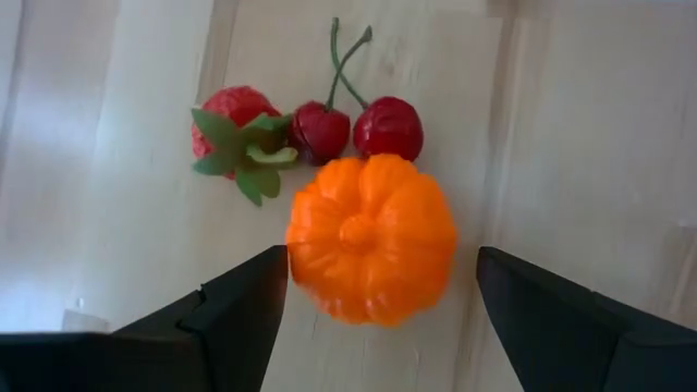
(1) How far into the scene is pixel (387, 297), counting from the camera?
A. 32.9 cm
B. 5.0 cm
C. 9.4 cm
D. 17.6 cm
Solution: C
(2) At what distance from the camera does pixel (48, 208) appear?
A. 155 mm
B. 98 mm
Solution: A
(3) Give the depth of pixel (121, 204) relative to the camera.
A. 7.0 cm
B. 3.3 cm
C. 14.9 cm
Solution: C
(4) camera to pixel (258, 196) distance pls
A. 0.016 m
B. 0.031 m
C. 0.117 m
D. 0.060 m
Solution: C
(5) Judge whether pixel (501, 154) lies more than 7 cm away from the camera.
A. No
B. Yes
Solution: B
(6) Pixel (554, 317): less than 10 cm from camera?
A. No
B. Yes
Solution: B
